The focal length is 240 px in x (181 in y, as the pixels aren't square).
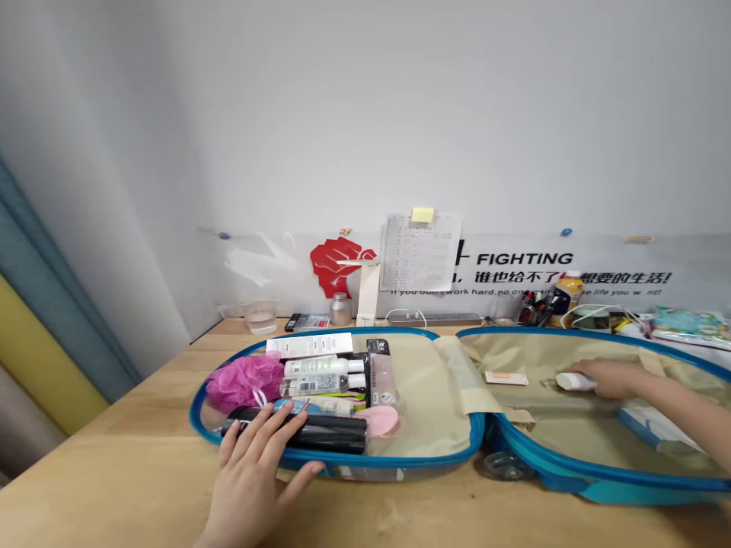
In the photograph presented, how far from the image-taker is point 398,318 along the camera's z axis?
756 millimetres

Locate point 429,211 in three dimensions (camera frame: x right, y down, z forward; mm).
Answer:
(165, -218, 634)

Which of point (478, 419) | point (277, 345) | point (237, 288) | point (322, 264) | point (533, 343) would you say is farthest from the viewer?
point (237, 288)

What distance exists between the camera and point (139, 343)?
651 millimetres

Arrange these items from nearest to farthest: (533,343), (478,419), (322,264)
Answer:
(478,419)
(533,343)
(322,264)

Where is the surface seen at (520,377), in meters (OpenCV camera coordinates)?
(0.314, 0.279, 0.481)

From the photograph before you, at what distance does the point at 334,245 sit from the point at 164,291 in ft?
1.505

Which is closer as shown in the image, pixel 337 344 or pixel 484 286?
pixel 337 344

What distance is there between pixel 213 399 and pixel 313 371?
16.0cm

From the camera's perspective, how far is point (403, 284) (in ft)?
2.453

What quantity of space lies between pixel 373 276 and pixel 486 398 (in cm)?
45.2

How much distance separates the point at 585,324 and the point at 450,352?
516mm

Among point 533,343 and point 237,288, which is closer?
point 533,343

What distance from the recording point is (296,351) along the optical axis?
467 millimetres

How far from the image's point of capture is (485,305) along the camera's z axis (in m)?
0.781

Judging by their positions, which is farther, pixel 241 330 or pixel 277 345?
pixel 241 330

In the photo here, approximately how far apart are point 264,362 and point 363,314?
1.183 feet

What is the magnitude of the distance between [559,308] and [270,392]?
81.9cm

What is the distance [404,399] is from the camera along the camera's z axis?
38.8cm

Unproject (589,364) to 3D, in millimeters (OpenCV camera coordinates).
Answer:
(408, 218, 432)

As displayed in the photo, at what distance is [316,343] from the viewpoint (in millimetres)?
477

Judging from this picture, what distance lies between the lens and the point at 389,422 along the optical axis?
0.337 metres

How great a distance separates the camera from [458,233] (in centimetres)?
67.1
